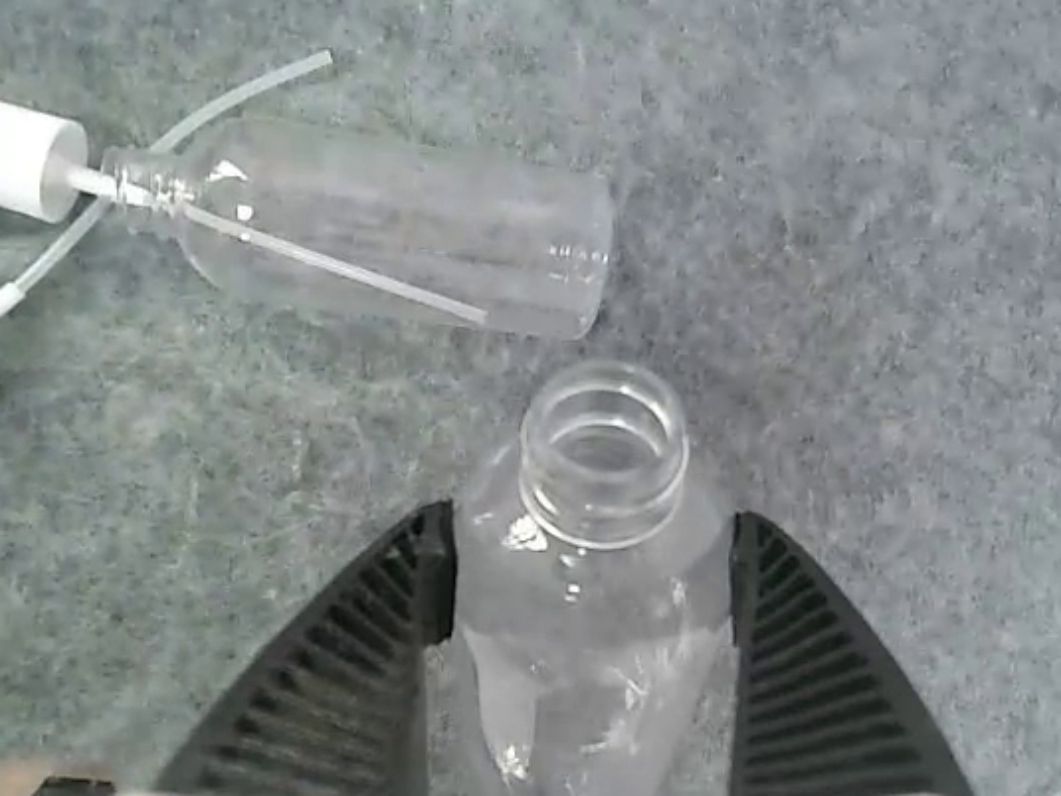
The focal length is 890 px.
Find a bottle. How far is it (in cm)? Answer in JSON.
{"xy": [289, 214], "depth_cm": 21.6}
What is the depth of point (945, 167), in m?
0.301
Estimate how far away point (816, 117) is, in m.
0.285
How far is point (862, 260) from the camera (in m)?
0.286
